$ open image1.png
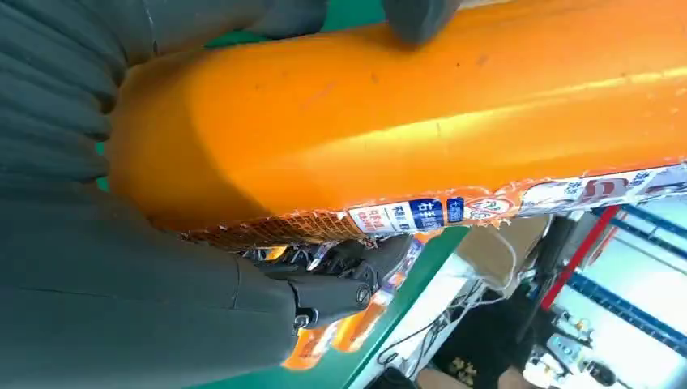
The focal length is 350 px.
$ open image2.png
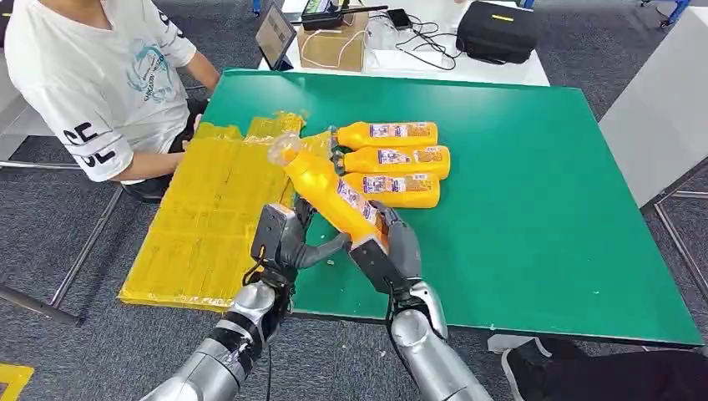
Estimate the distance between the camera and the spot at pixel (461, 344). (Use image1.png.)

Around 50.0 inches.

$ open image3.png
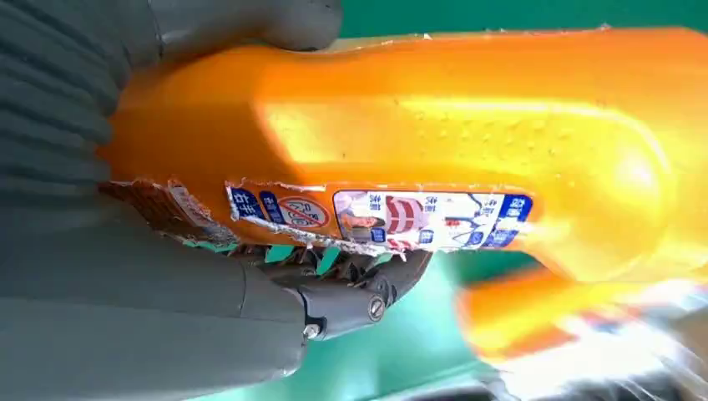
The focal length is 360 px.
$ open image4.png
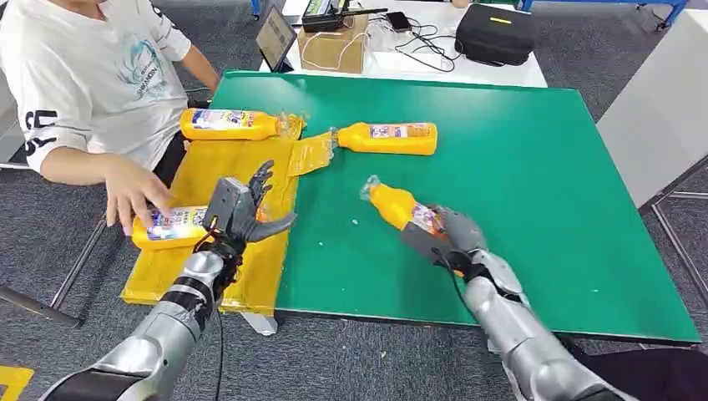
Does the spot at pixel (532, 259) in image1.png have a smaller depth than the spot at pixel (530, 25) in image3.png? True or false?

False.

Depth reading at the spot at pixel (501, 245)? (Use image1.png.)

Around 29.7 inches.

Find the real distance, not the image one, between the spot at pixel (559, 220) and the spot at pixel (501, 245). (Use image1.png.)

Around 5.3 inches.

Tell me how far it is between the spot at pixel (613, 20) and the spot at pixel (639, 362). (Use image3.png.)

Around 26.6 inches.

